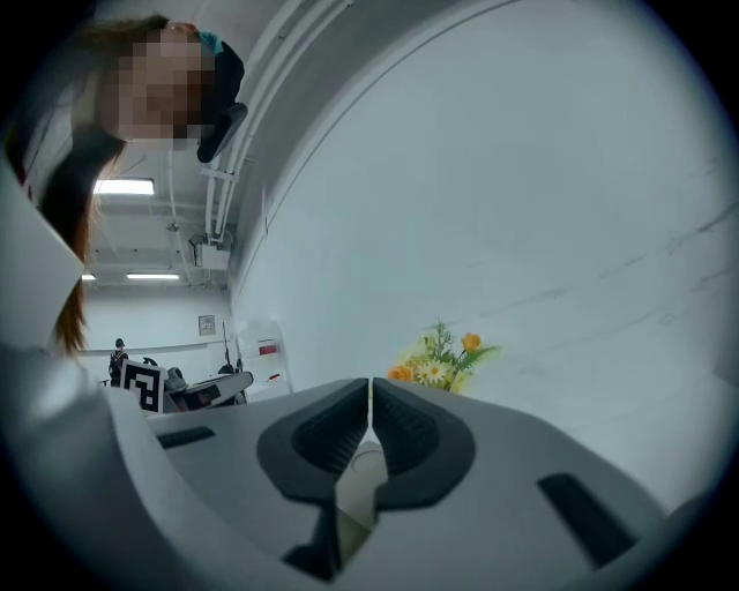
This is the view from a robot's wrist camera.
1. what depth is the spot at (440, 170) at
[a] 23.8 cm [b] 60.1 cm [c] 37.9 cm [d] 15.0 cm
c
2. Give me the range from the camera to the spot at (407, 314).
[a] 47.0 cm [b] 24.0 cm
a
3. Relative to the camera, is the spot at (514, 251) farther off than the spot at (225, 307)?
[a] Yes [b] No
b
4. Say the depth of the spot at (410, 200).
[a] 78.4 cm [b] 243.3 cm [c] 44.5 cm [d] 138.1 cm
c
5. What's the camera depth reading for the spot at (316, 163)?
[a] 46.9 cm [b] 78.3 cm
b
6. Is the spot at (298, 155) nearer than 200 cm to the camera or not?
[a] No [b] Yes
b
